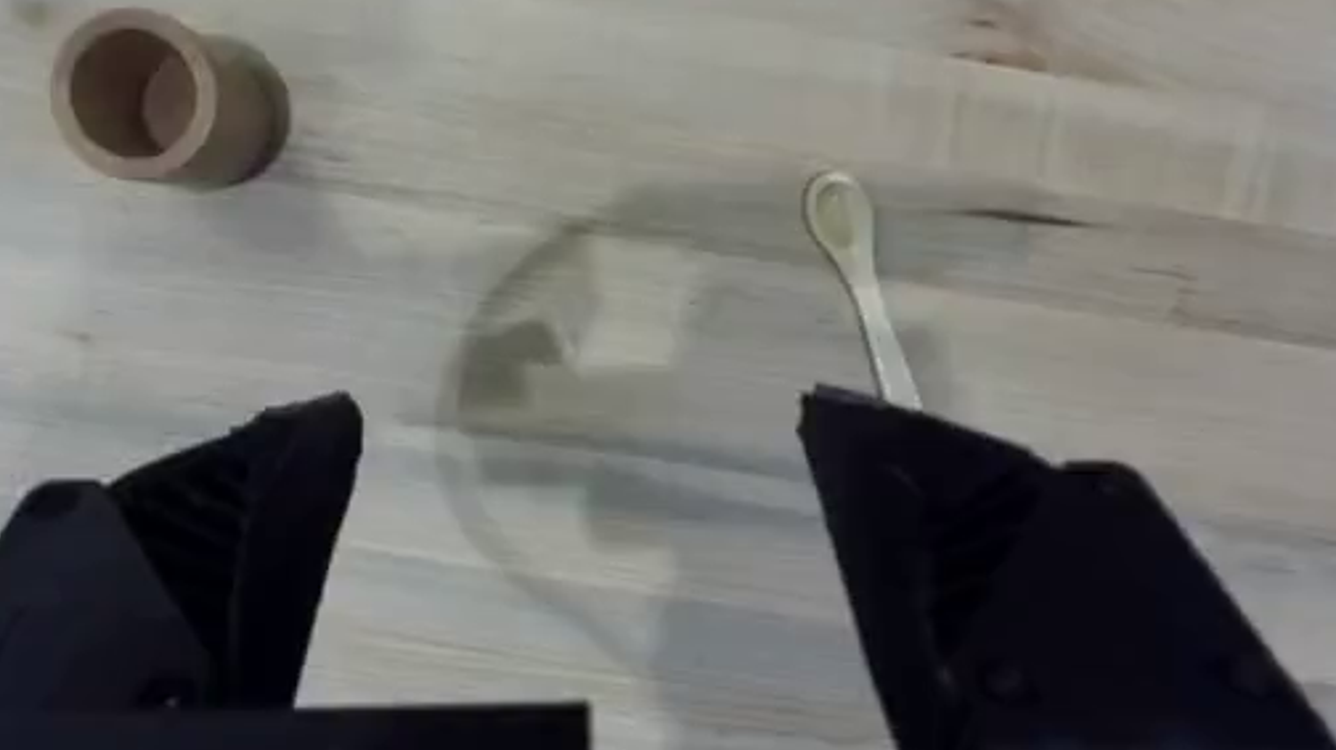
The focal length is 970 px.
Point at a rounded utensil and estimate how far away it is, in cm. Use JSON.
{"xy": [862, 279], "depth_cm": 39.4}
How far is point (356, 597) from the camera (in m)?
0.409
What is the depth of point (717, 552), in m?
0.407
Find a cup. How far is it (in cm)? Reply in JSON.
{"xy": [149, 99], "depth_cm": 39.2}
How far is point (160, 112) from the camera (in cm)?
39.3
